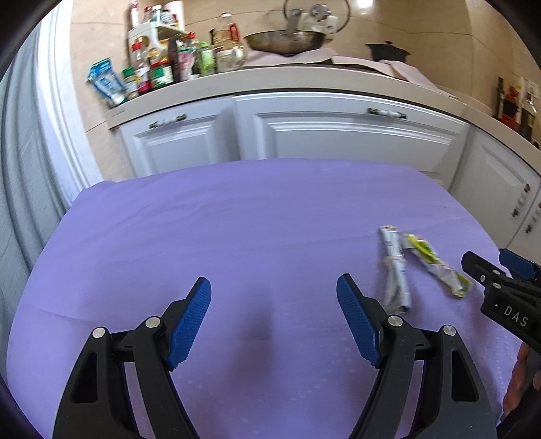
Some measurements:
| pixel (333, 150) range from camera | 517 millimeters. |
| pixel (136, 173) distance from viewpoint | 579 millimeters. |
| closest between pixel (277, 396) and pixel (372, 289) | Pixel (277, 396). |
